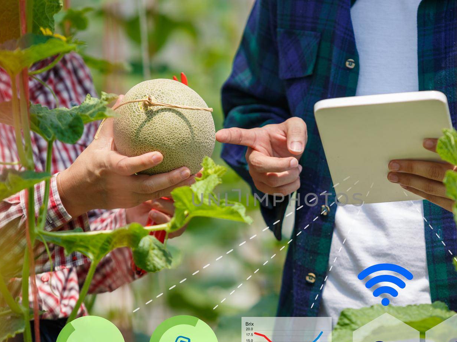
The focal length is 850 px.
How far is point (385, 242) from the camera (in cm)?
153.1
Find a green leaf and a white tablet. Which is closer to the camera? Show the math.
Green leaf: at (371, 312), depth ≈ 89.1 cm
White tablet: at (378, 139), depth ≈ 118.9 cm
Depths: 89.1 < 118.9
Closer to the camera: green leaf
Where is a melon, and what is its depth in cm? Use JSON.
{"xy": [164, 125], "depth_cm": 113.9}
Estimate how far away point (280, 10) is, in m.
1.72
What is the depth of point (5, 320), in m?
1.00
